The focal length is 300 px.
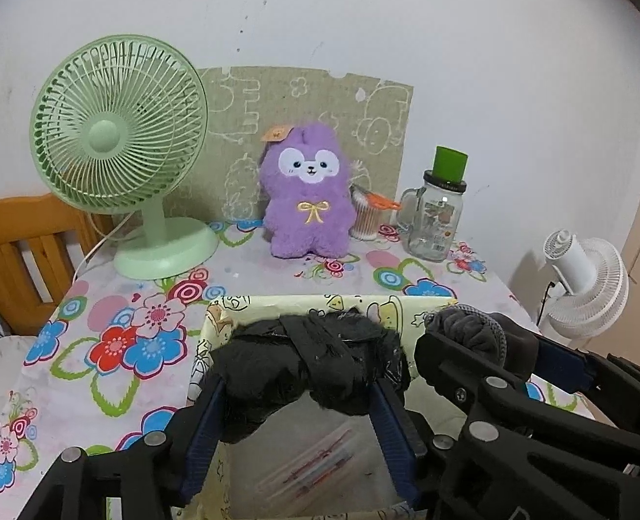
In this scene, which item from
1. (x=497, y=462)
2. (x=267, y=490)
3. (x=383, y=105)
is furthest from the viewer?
(x=383, y=105)

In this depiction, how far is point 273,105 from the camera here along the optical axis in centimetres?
45.5

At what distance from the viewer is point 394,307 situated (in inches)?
8.76

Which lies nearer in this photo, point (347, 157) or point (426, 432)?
point (426, 432)

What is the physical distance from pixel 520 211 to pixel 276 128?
0.612 meters

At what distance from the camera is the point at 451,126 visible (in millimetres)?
515

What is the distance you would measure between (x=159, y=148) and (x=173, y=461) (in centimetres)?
30.0

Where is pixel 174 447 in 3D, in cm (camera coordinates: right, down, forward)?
(-3.7, 4.7, 5.9)

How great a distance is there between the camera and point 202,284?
37.3cm

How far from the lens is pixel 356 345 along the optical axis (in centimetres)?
11.0

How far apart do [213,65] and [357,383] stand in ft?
1.674

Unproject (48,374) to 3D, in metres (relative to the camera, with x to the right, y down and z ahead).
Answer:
(-0.297, 0.112, 0.208)

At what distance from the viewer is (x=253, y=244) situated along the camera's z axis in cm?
47.4

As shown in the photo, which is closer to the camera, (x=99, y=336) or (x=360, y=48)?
(x=99, y=336)

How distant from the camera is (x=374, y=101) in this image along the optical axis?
0.476m

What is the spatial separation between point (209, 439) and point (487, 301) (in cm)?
44.5

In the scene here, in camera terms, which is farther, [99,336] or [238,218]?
[238,218]

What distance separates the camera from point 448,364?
10.1 centimetres

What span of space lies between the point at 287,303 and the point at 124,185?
9.21 inches

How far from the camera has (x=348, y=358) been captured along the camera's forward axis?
102 mm

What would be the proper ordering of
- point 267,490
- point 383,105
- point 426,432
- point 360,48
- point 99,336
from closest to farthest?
point 426,432 → point 267,490 → point 99,336 → point 360,48 → point 383,105

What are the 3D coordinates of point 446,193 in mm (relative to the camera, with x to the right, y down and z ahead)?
(195, -107, 431)

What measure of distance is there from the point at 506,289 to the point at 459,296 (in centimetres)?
12.2
